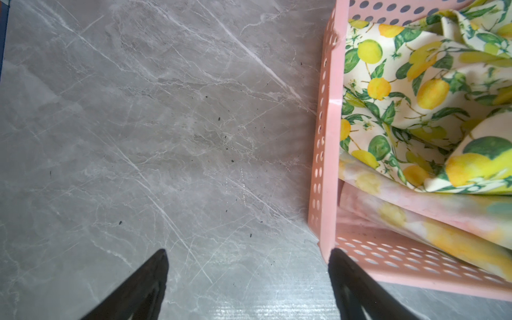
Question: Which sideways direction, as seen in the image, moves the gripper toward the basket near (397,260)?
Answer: right

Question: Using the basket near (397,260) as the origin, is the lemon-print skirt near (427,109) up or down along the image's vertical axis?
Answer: up

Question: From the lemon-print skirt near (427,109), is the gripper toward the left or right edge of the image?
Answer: left

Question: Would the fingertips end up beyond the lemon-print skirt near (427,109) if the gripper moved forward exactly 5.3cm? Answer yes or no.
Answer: no

